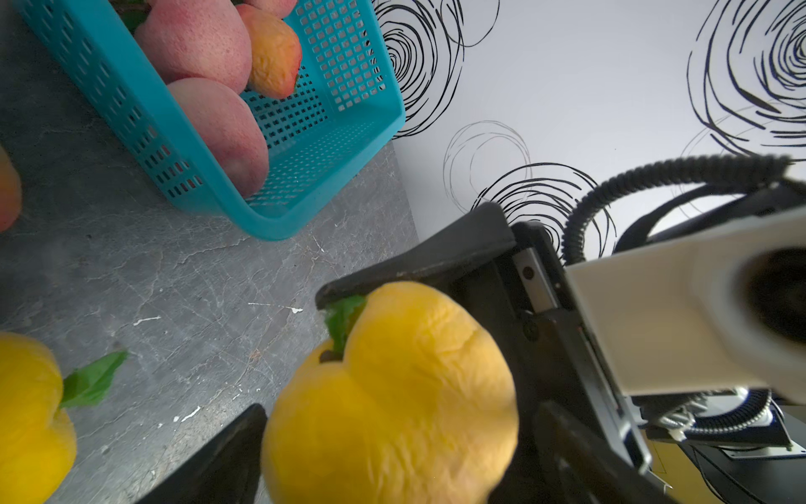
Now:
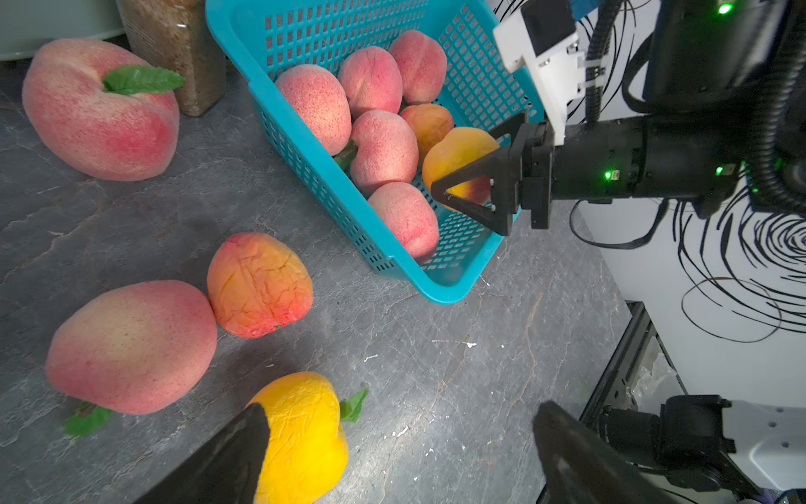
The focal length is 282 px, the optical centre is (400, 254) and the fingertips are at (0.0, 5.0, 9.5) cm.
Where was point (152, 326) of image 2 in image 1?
out of view
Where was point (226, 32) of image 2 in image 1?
out of view
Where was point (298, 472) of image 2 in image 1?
out of view
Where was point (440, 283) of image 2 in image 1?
[263, 214]
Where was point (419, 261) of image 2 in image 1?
[236, 185]
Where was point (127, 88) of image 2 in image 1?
out of view
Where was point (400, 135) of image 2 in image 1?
[225, 19]
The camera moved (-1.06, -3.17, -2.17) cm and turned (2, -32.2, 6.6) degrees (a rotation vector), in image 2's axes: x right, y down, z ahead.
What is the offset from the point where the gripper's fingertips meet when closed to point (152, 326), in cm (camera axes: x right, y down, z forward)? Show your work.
Same point in image 1: out of view, so can't triangulate
Depth ≈ 15.3 cm
Right of the camera ≈ -13.5 cm
Down from the camera ≈ 3.6 cm
From the fingertips = (right, down, depth) - fingertips = (-13.5, 3.6, 15.3) - (0.0, 5.0, 9.5) = (-13.5, -1.4, 5.8) cm
Is that point where the fingertips would close? no
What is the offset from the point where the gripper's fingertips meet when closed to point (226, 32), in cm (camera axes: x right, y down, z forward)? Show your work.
Same point in image 1: out of view, so can't triangulate
Depth ≈ 17.8 cm
Right of the camera ≈ -11.0 cm
Down from the camera ≈ -13.2 cm
From the fingertips = (right, down, depth) - fingertips = (-11.0, -13.2, 17.8) - (0.0, 5.0, 9.5) = (-11.0, -18.2, 8.3) cm
Is that point where the fingertips would close? no
